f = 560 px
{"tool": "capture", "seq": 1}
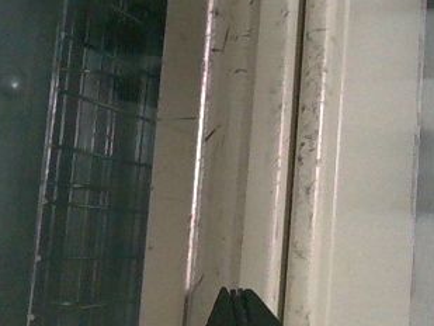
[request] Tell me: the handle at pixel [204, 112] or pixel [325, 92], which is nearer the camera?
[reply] The handle at pixel [204, 112].
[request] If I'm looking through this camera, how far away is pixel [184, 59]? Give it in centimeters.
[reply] 11.2 cm.
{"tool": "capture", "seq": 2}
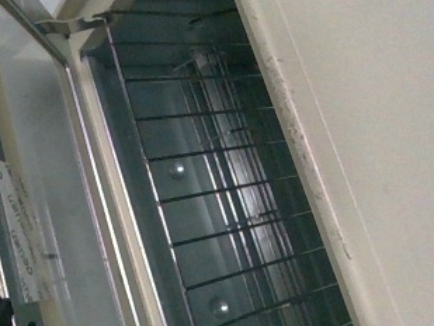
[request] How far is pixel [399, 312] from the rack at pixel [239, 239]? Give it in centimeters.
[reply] 19.2 cm.
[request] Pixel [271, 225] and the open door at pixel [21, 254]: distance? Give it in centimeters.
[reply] 24.7 cm.
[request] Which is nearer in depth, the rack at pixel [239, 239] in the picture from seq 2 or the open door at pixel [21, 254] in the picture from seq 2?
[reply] The open door.
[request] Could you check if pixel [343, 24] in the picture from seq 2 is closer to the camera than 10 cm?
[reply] No.
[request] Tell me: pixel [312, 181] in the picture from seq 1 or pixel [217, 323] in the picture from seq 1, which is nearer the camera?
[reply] Pixel [217, 323] in the picture from seq 1.
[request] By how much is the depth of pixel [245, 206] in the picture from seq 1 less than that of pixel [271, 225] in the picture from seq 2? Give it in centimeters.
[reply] 27.2 cm.
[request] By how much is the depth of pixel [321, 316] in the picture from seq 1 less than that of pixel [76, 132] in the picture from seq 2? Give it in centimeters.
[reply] 20.1 cm.
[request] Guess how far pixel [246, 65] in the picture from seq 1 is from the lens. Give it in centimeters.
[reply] 12.6 cm.
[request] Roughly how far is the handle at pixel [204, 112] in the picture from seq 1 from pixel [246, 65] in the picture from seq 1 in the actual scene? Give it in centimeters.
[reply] 2.2 cm.
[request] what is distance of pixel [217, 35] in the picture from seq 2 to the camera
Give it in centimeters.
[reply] 39.1 cm.
